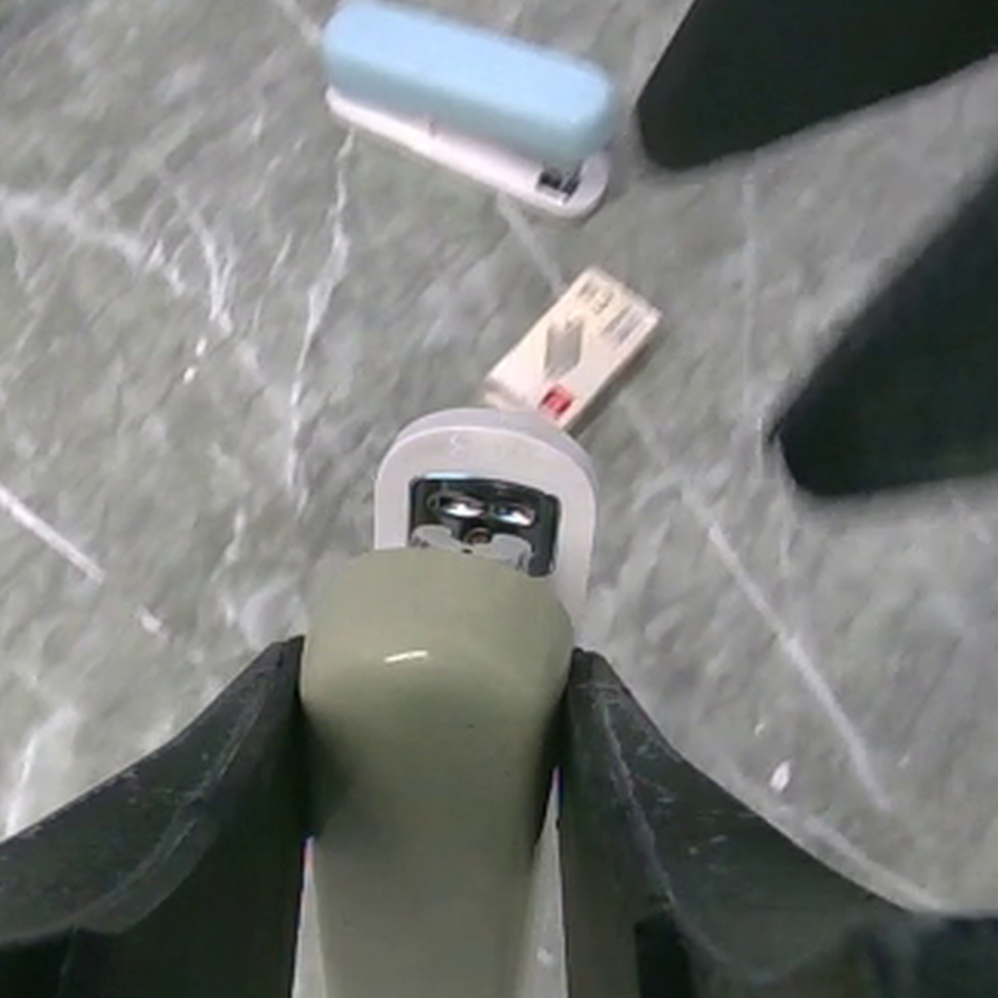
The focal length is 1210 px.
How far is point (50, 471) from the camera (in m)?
0.383
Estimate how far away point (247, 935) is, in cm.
10.4
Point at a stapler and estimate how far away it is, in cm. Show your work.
Location: (514, 115)
Opposite edges: (324, 56), (606, 151)
Span in the image = √((606 − 324)² + (151 − 56)²) = 298 px
Physical span ≈ 10.3 cm
Distance from the camera = focal length × physical span / span in the image = 1210 × 10.3 / 298 = 41.8 cm
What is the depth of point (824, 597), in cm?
37.8
